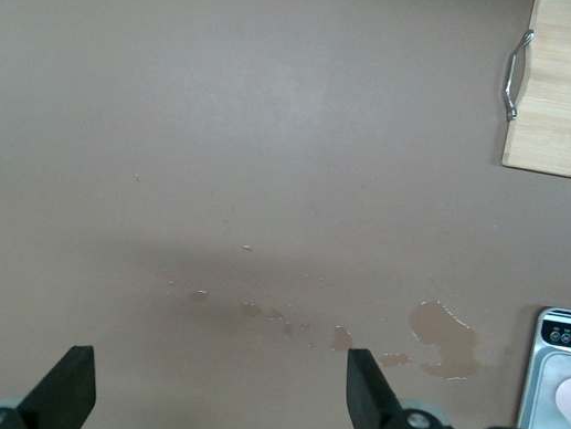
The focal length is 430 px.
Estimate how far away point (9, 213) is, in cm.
59.7
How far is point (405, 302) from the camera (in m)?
0.589
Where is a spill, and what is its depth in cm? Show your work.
Location: (436, 326)
Edge pixels: (443, 305), (445, 377)
Apparent size = sqrt((445 - 443)^2 + (377 - 305)^2) = 72 px
Physical size: about 10.3 cm
Depth = focal length * physical size / apparent size = 430 * 10.3 / 72 = 61.5 cm
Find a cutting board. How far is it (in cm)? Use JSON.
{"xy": [553, 135], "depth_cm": 55.9}
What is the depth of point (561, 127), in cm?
55.8
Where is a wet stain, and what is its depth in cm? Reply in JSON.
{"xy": [390, 359], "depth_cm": 59.5}
